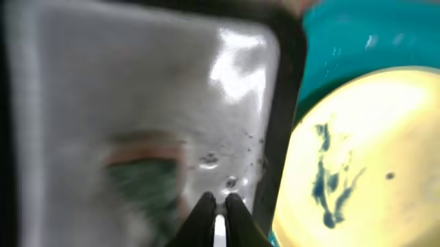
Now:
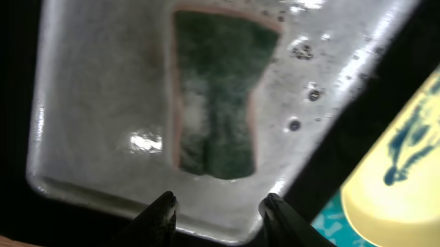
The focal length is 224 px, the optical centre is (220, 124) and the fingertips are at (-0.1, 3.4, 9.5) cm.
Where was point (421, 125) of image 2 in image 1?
[330, 175]
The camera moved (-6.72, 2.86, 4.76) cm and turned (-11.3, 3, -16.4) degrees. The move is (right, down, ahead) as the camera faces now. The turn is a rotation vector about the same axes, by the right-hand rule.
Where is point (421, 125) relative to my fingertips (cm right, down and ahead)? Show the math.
In image 1: (330, 175)
Lens distortion: small
Without the rotation = (330, 175) rotated by (11.3, -3, 16.4) degrees = (301, 155)
Disparity in x = 301 - 421 = -120 px
Pixels from centre = 301 - 220 = 81 px
Depth = (focal length × move right - pixels from centre × move ahead) / disparity = (224 × (-6.72) - 81 × 4.76) / (-120) = (-1505.28 - 385.56) / (-120) = -1890.84 / (-120) = 15.8 cm
Right of the camera = (x - centre x) × depth / focal length = (421 - 220) × 15.8 / 224 = 14.2 cm
Down from the camera = (y - centre y) × depth / focal length = (125 - 124) × 15.8 / 224 = 0.1 cm
Offset = (right, down, depth) - fingertips = (14.2, 0.1, 15.8) - (-0.1, 3.4, 9.5) = (14.3, -3.3, 6.3) cm
Is that point where the fingertips would close? no
